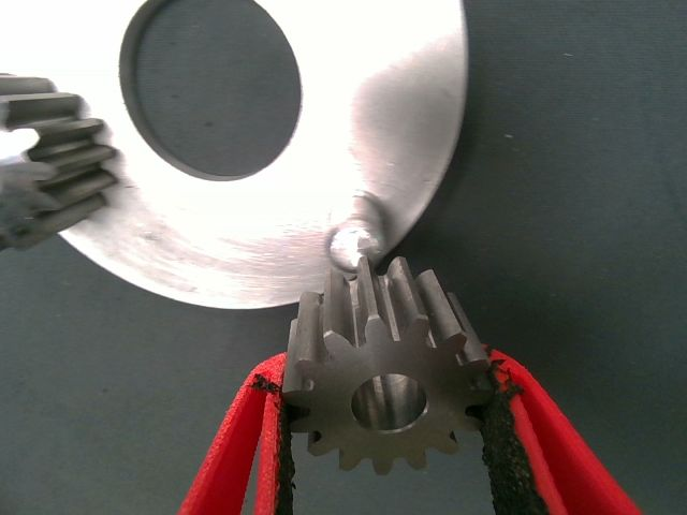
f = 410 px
Given the smaller gear @ column 378, row 400 and the round silver plate @ column 397, row 129, the farther one from the lens is the round silver plate.
Looking through the camera, the short bare peg @ column 353, row 245 is about 12 cm away.
The spot at pixel column 492, row 261 is at a depth of 14 cm.
distance from the short bare peg @ column 353, row 245 to the round silver plate @ column 397, row 129 is roughly 3 cm
